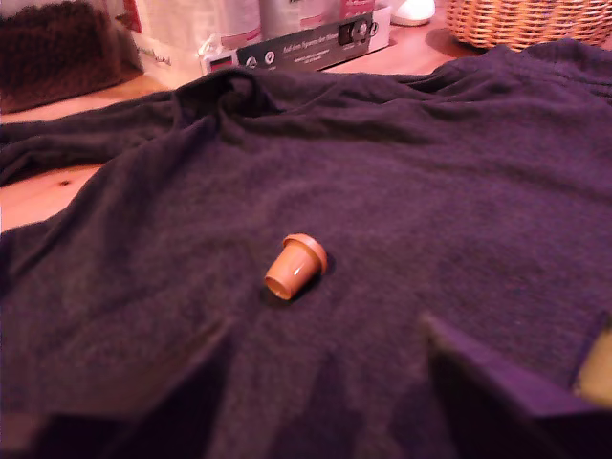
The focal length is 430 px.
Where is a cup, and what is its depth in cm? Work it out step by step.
Position in the image: (302, 258)
Opposite edges: (270, 289), (317, 243)
Size in the image = sqrt((317 - 270)**2 + (289 - 243)**2) = 66 px
Physical size ~ 3.8 cm
Depth = focal length * physical size / size in the image = 430 * 3.8 / 66 = 24.8 cm
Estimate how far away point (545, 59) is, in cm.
44.1
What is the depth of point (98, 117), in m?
0.394
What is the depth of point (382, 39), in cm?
59.1
